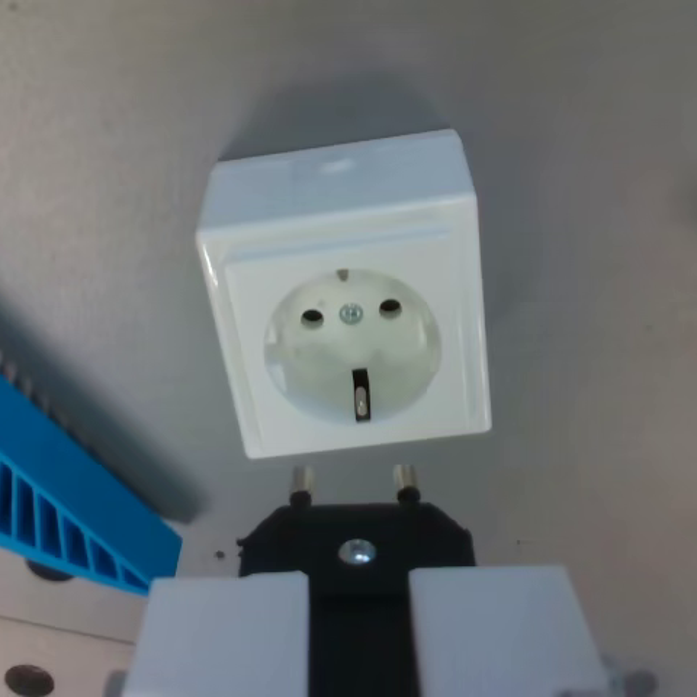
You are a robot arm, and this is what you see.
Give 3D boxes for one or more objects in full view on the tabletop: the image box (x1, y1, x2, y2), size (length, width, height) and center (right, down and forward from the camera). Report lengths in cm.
1. white power socket: [197, 131, 491, 457], [6.1, 6.0, 5.1], [0.0, -1.5, 21.9] cm

